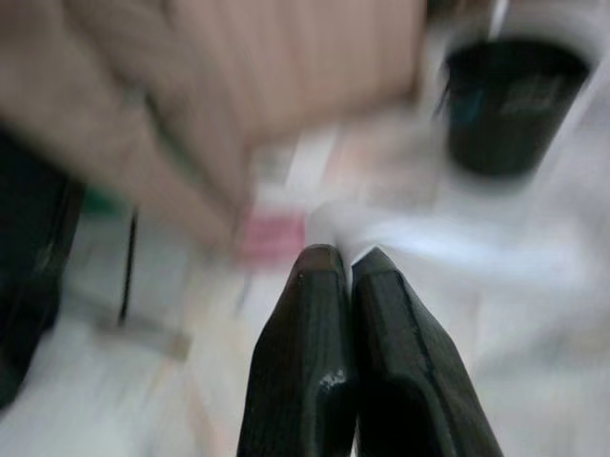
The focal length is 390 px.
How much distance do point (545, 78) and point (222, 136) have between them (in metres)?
0.748

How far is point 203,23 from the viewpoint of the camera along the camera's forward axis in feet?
2.908

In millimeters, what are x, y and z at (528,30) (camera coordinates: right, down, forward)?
(513, -450, 891)

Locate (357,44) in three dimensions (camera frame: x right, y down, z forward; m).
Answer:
(0.135, -0.475, 1.010)

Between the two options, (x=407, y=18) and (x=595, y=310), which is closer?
(x=595, y=310)

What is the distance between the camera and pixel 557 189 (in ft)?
3.015

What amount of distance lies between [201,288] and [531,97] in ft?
2.862

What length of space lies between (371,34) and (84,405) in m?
1.116

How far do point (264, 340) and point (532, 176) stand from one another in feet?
3.484

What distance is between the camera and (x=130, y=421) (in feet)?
2.689

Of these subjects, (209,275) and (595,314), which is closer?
(595,314)

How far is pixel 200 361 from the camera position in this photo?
2.802 feet

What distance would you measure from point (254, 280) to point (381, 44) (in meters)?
0.700

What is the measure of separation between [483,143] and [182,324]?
2.673ft

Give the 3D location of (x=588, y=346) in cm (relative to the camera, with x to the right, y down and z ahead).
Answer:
(56.4, 23.9, 77.1)

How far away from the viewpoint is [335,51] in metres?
1.010

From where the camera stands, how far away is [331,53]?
1.012 metres

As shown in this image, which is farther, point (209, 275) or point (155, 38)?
point (209, 275)

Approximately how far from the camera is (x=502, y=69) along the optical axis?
962 millimetres

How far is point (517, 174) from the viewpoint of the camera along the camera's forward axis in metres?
0.931

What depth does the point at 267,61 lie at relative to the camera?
3.237 feet
